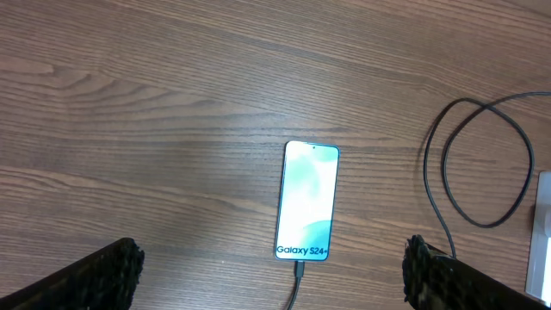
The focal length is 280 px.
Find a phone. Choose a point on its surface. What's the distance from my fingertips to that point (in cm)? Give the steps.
Where the fingertips would meet: pixel (273, 254), depth ~ 9.5 cm
Phone: pixel (311, 164), depth ~ 37.6 cm
Ahead = object depth - fingertip depth = 37.6 - 9.5 = 28.1 cm
Right of the fingertips ~ 4.8 cm
Down from the fingertips ~ -2.2 cm
Straight-line distance = sqrt(ahead**2 + right**2 + down**2) = sqrt(28.1**2 + 4.8**2 + (-2.2)**2) = 28.6 cm
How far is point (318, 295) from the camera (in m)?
0.390
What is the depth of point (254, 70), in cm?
37.0
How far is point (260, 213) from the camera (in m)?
0.373
